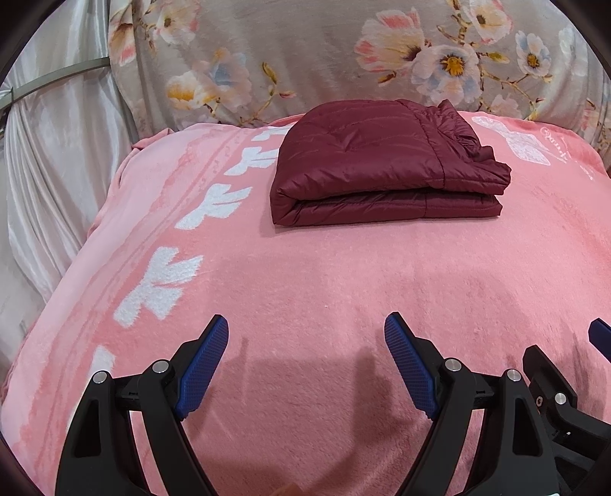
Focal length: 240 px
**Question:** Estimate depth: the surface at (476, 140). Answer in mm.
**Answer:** 202

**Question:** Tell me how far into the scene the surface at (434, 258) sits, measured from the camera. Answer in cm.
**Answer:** 17.0

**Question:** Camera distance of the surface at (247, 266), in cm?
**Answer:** 20.6

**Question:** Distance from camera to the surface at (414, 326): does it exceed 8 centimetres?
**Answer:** yep

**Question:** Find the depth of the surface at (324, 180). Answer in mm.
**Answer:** 196

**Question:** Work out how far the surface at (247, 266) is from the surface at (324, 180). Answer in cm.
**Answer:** 10.2

